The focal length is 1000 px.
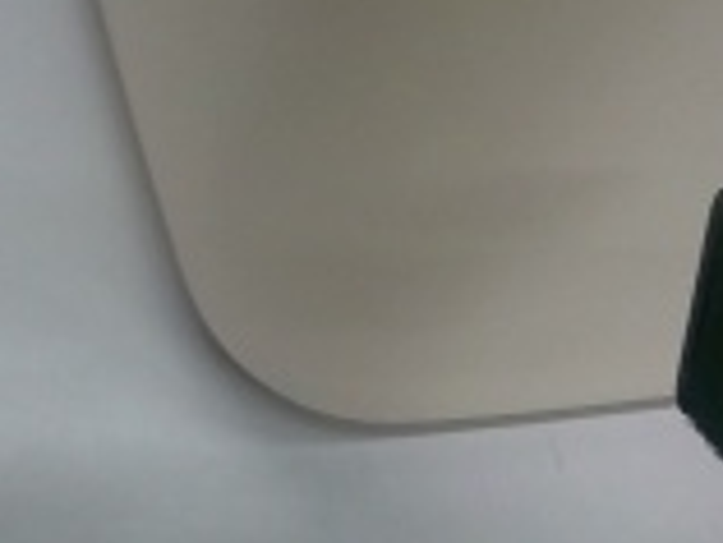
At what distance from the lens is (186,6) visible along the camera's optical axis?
15.2 cm

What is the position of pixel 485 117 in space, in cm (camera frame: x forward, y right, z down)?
(11.3, 1.3, -1.7)

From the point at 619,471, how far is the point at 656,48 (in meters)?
0.106

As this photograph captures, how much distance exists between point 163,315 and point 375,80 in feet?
0.260

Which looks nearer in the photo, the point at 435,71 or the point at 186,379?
the point at 435,71

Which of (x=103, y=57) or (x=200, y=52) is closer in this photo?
(x=200, y=52)

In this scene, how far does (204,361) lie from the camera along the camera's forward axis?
0.568 feet

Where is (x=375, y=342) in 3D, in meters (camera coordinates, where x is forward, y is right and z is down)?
(0.150, 0.002, 0.011)

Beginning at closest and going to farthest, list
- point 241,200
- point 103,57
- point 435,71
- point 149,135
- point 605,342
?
point 435,71 < point 241,200 < point 605,342 < point 149,135 < point 103,57

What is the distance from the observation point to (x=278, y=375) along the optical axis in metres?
0.160

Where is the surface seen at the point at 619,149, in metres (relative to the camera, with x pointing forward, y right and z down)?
(0.118, 0.029, -0.014)

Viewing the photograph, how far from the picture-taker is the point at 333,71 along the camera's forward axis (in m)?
0.114

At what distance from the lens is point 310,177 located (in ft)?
0.415

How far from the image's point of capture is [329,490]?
166mm

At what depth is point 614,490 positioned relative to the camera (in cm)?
18.8

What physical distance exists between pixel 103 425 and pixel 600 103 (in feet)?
0.302

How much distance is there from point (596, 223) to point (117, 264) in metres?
0.089

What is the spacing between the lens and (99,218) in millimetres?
185

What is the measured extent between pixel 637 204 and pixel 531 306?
0.079 feet

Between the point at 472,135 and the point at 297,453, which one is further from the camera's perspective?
the point at 297,453

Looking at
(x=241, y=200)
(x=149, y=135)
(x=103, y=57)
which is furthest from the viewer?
(x=103, y=57)

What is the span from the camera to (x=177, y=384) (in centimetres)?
16.8

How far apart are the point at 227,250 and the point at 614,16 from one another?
71 millimetres
